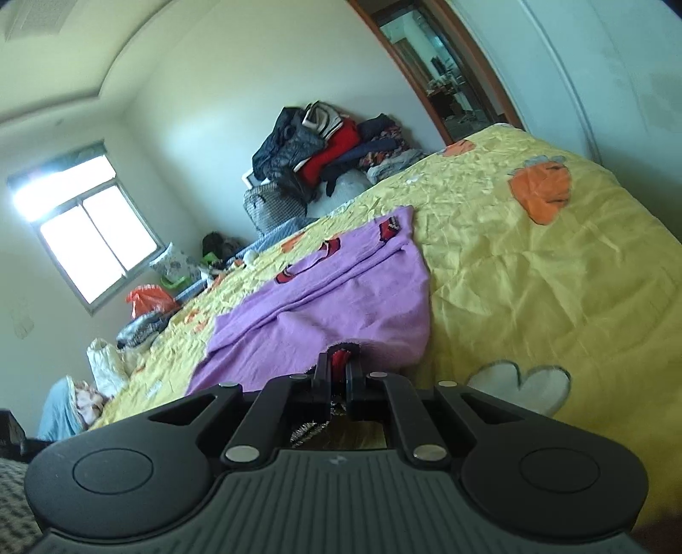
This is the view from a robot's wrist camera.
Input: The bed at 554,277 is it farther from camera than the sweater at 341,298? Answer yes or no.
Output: No.
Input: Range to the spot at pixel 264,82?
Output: Around 2.422 m.
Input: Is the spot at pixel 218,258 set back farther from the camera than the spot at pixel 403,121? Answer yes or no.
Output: Yes.
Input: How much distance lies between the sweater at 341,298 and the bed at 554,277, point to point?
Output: Around 0.287 m.
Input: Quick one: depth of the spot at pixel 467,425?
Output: Around 0.064 m.
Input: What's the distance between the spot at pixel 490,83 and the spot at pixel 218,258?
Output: Around 2.781 m.
